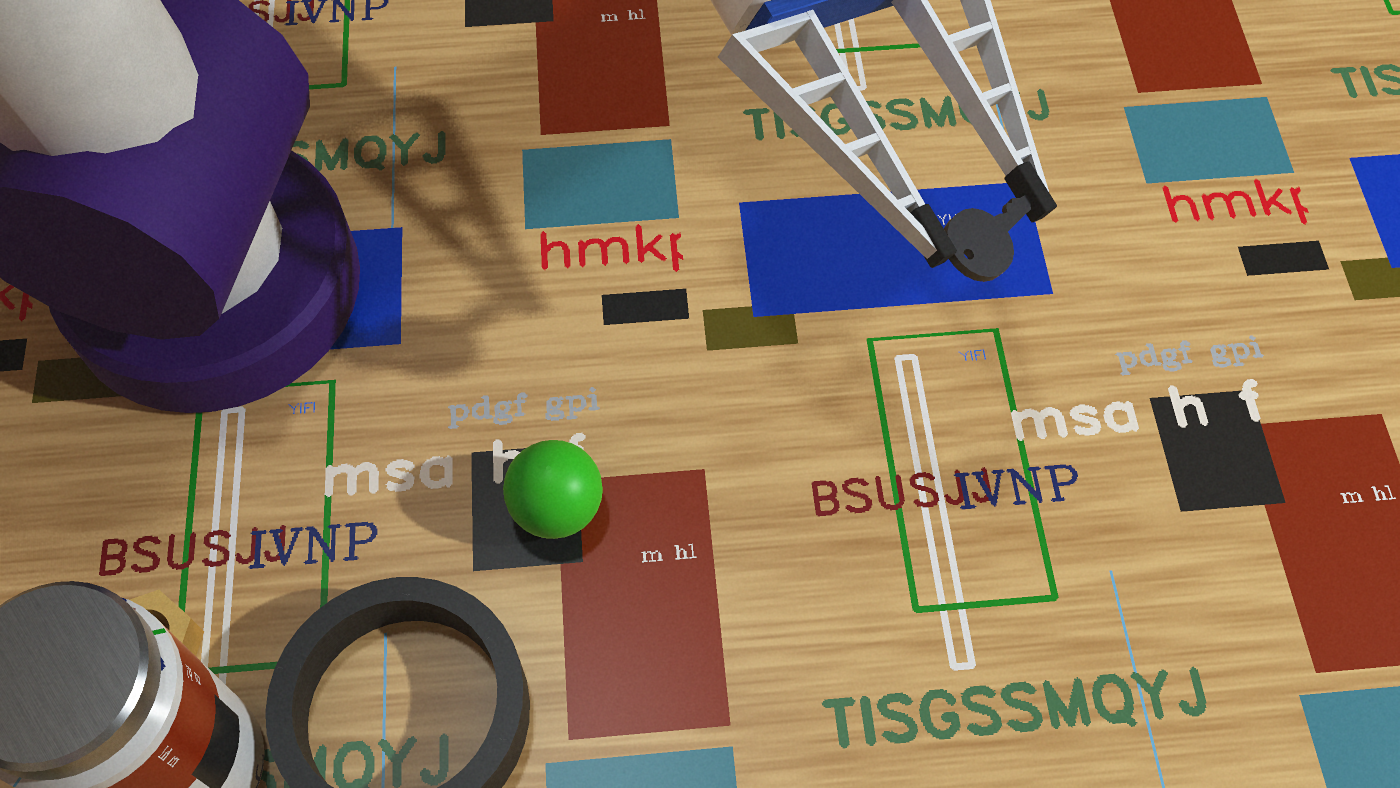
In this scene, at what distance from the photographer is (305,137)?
67.2cm

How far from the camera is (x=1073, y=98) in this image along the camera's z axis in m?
0.684

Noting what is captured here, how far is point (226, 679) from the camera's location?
54.5 centimetres

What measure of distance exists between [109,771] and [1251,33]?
614mm

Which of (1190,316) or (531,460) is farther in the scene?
(1190,316)

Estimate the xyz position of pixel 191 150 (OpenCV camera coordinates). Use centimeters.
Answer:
(-18.5, -8.9, 50.7)

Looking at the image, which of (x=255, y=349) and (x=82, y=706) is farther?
(x=255, y=349)

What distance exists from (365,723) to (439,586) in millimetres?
60

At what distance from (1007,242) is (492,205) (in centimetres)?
27.0

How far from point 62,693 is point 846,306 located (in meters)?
0.356

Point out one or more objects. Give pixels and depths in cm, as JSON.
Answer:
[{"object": "ball", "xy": [552, 489], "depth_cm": 54.3}]

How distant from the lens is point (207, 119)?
0.514 meters

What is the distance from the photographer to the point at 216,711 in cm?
47.3

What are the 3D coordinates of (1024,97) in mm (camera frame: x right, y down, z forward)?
(159, -146, 684)

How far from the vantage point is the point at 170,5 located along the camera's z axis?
0.520 metres

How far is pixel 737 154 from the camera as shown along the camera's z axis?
0.667m

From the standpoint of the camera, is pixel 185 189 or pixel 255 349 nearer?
pixel 185 189

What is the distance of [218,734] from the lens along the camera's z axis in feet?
1.557
